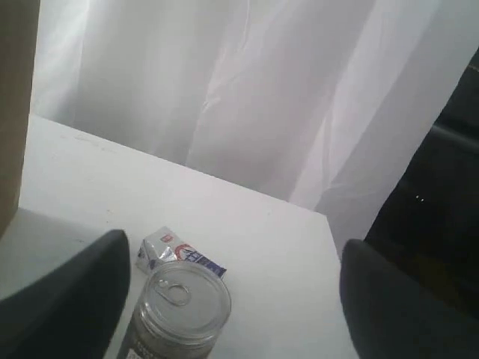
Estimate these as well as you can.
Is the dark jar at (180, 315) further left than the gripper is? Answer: Yes
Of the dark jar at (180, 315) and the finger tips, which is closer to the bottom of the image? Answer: The dark jar at (180, 315)
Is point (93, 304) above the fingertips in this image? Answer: No
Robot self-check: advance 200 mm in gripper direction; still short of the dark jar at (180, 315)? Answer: No
